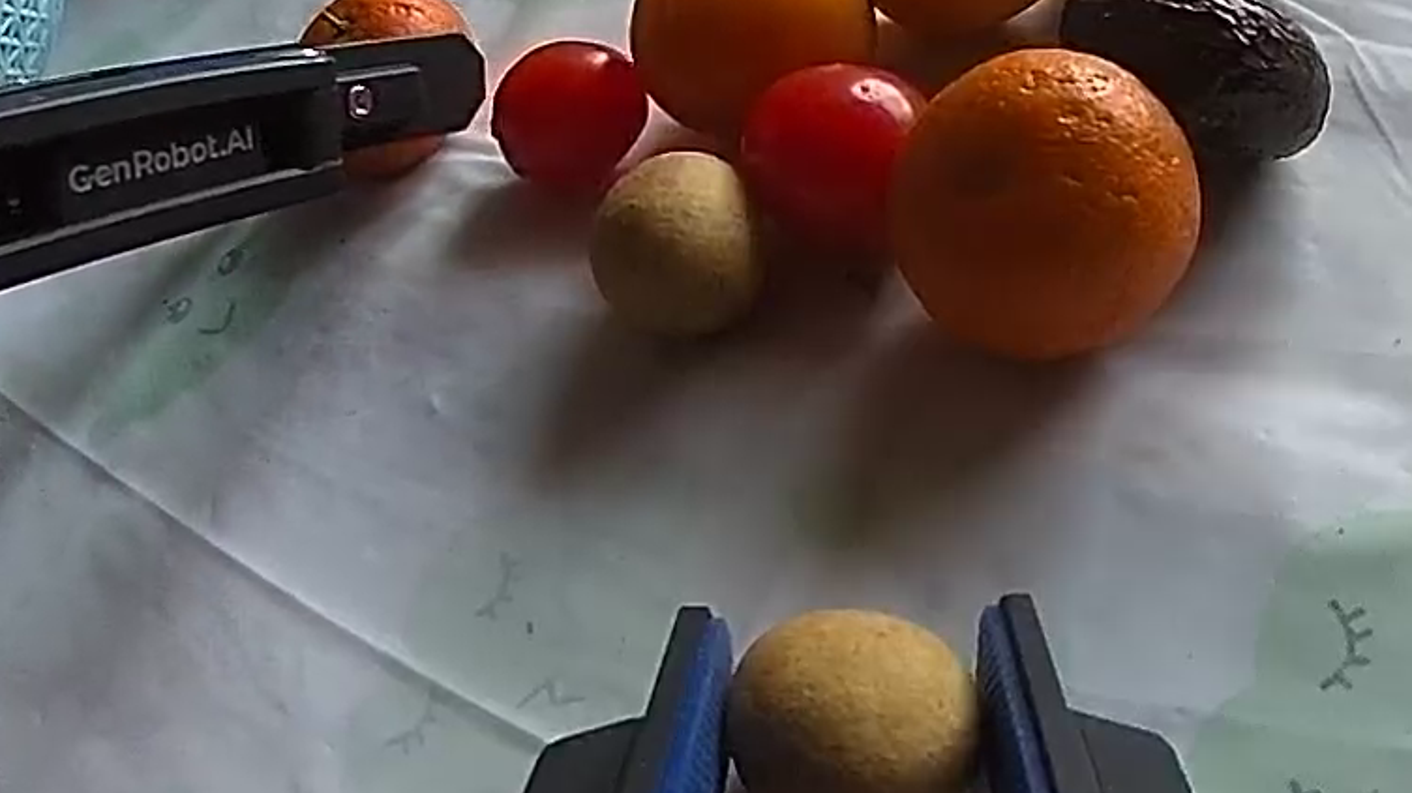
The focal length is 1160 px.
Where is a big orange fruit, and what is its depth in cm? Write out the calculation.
Pixel: (1047, 188)
Endpoints: (1044, 49), (1044, 359)
Span in the image = 359 - 49 = 310 px
Real span ≈ 3.8 cm
Depth = focal length · real span / span in the image = 1160 · 3.8 / 310 = 14.2 cm
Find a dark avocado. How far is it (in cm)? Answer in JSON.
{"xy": [1234, 70], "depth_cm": 14.3}
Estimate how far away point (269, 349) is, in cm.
19.0
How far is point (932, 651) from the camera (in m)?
0.11
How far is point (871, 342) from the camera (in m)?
0.16
